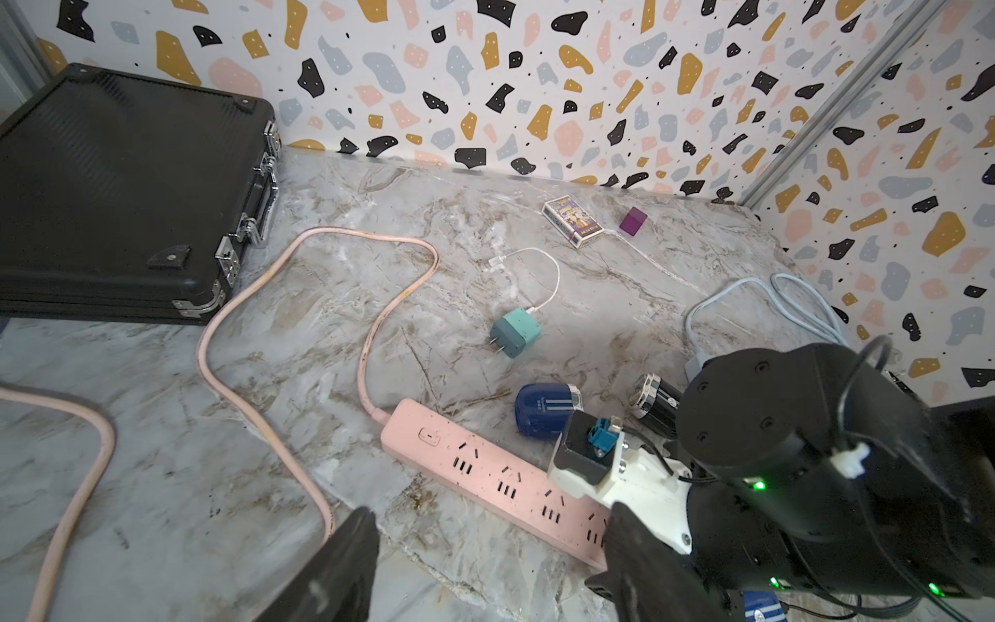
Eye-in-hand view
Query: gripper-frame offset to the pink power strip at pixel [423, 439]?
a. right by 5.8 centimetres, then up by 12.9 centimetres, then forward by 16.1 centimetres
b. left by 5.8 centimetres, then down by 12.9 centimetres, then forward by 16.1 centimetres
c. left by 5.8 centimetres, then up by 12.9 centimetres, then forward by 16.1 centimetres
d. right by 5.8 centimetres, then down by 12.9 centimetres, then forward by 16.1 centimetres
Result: b
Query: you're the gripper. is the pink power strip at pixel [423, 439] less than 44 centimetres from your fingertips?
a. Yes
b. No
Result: a
